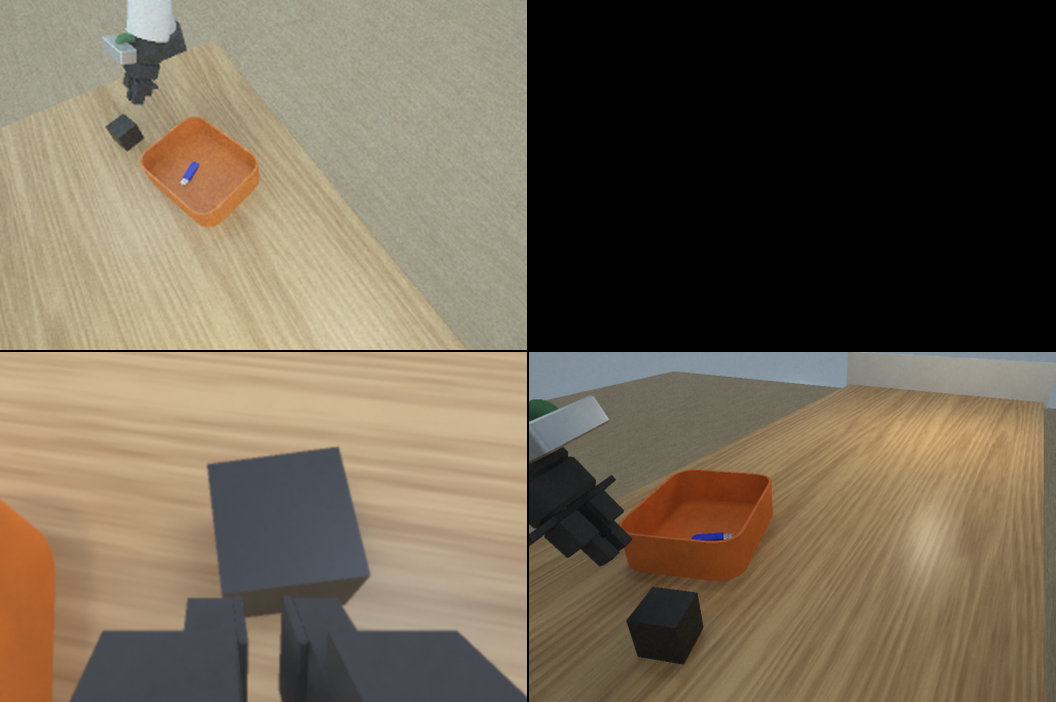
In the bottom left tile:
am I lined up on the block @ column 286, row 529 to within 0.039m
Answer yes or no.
yes
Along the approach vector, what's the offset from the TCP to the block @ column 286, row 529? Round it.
About 2in, forward only.
